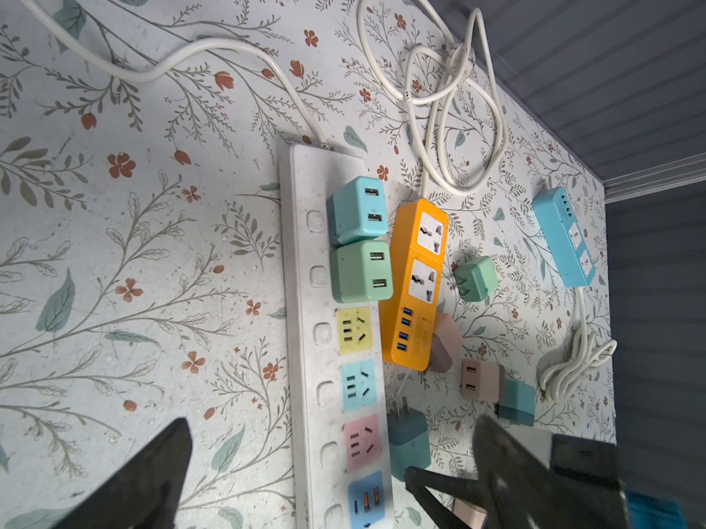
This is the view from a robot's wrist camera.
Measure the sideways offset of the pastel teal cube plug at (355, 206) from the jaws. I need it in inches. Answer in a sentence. The arm's lateral step to align the jaws with the pastel teal cube plug at (355, 206) is 0.7 inches to the right.
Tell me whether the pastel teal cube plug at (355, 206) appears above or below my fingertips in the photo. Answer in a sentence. In the photo, the pastel teal cube plug at (355, 206) is above the fingertips.
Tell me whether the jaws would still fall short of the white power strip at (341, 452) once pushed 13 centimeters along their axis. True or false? false
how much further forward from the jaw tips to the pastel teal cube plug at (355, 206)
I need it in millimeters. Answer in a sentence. The pastel teal cube plug at (355, 206) lies ahead of the gripper tips, along the gripper axis, by 142 millimeters.
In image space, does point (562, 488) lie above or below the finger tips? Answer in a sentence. In the 2D image, point (562, 488) is below the finger tips.
